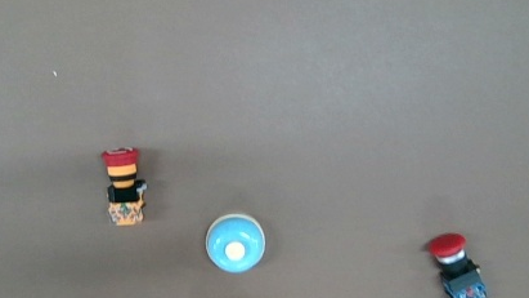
Camera distance of the glossy blue dome-shaped bell at pixel (234, 239) (cm)? Round it. Return JSON. Answer: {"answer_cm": 51}
Please work out how wide the glossy blue dome-shaped bell at pixel (234, 239) is. Answer in cm. Round it. Return JSON. Answer: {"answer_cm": 6}
